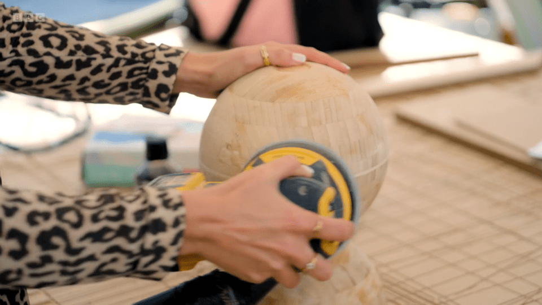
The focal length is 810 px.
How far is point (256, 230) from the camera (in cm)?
68.0
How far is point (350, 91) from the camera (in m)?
0.847
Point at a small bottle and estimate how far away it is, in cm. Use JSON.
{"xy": [155, 162], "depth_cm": 105.0}
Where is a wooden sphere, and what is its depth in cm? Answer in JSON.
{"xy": [296, 118], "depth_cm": 81.8}
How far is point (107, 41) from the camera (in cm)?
90.8
